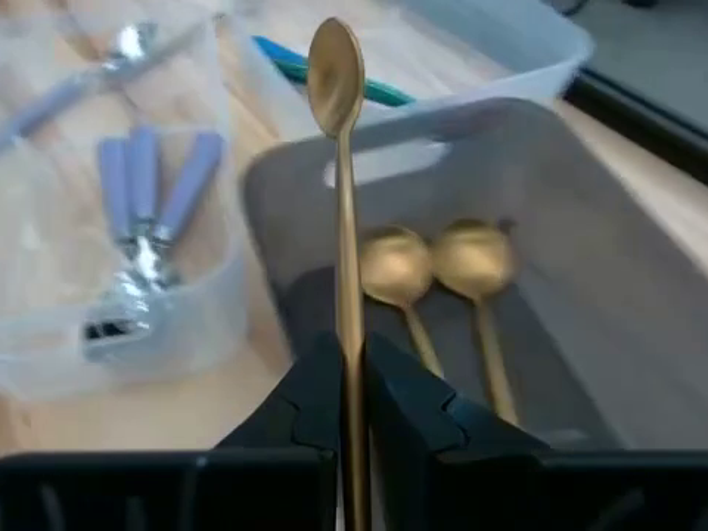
I'd like the distance from the camera to the spot at pixel (59, 438). A rough figure will do.
20 cm
I'd like the distance from the camera to the spot at pixel (547, 332). A rough figure will do.
24 cm
I'd like the distance from the camera to the spot at pixel (424, 339). A rough figure will do.
23 cm
